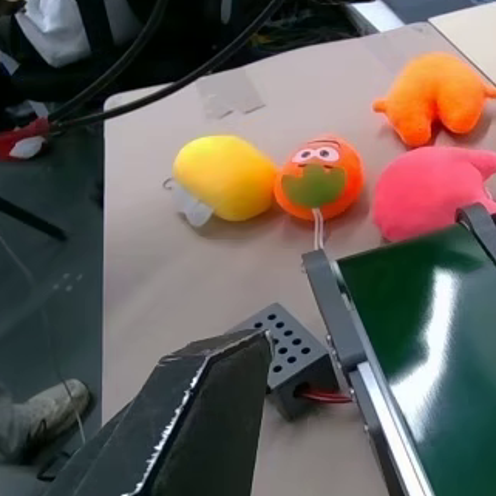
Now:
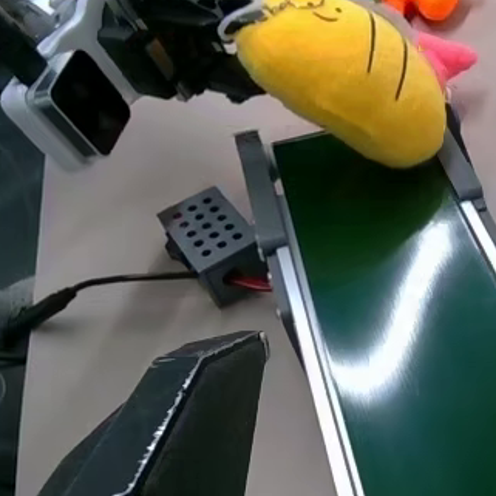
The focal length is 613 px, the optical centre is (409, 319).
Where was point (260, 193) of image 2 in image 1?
[333, 312]
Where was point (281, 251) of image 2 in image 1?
[363, 366]
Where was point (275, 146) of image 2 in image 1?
[340, 262]
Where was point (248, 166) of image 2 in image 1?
[316, 284]
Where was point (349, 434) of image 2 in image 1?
out of view
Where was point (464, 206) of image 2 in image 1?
out of view
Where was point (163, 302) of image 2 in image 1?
hidden
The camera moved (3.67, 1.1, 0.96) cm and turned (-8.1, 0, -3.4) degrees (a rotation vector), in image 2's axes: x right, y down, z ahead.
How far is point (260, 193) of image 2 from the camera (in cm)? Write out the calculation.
Match in image 1: (333, 312)
Lens distortion: small
Corrected for the turn = (333, 312) rotated by (8.1, 0, 3.4) degrees = (335, 220)
Parallax in x = 335 - 260 = 75 px
Pixels from centre = 335 - 409 = -74 px
Depth = (focal length * move right - pixels from centre * move ahead) / parallax = (613 * 3.67 - (-74) * 0.96) / 75 = (2249.71 - (-71.04)) / 75 = 2320.75 / 75 = 30.9 cm
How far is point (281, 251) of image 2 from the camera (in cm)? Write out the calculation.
Match in image 1: (363, 366)
Lens distortion: small
Corrected for the turn = (363, 366) rotated by (8.1, 0, 3.4) degrees = (363, 276)
Parallax in x = 363 - 281 = 82 px
Pixels from centre = 363 - 409 = -46 px
Depth = (focal length * move right - pixels from centre * move ahead) / parallax = (613 * 3.67 - (-46) * 0.96) / 82 = (2249.71 - (-44.16)) / 82 = 2293.87 / 82 = 28.0 cm
